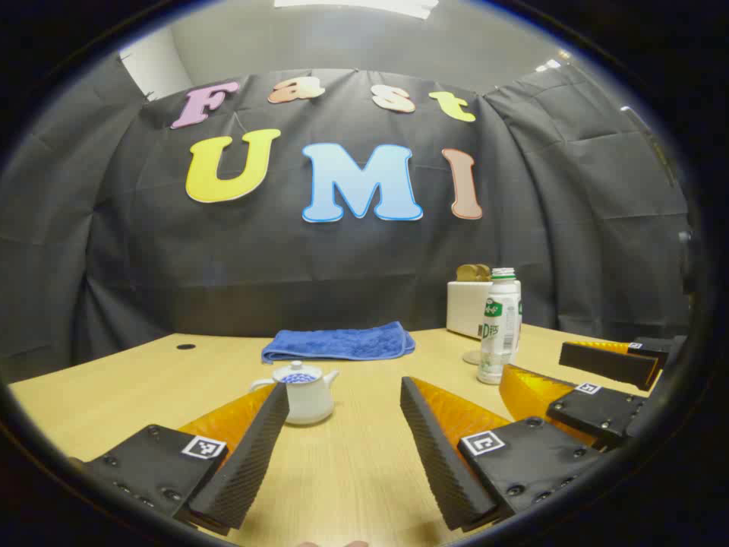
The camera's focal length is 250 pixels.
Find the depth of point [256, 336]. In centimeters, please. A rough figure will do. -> ~68 centimeters.
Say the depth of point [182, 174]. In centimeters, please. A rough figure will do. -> ~64 centimeters.
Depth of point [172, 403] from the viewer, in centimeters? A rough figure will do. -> ~23 centimeters.
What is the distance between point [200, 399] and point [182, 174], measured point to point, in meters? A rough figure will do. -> ~0.86 meters.
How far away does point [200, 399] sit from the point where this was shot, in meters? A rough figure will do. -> ~0.27 meters.
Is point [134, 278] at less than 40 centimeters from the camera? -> No.
